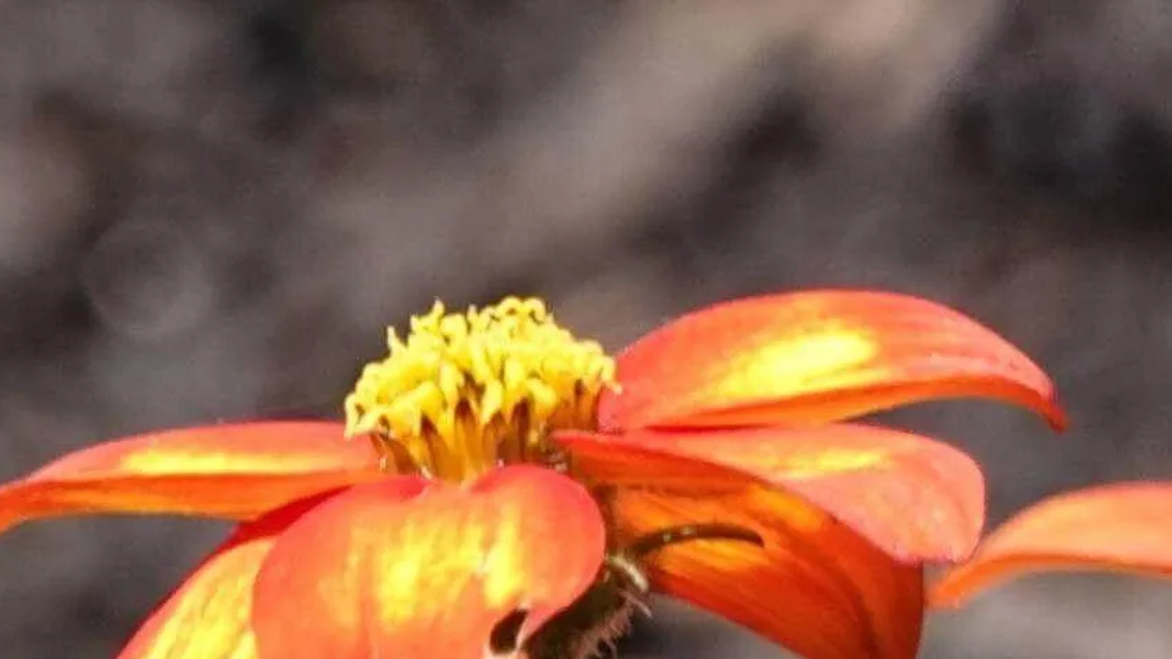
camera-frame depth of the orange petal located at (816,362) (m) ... 0.093
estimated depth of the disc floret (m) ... 0.100
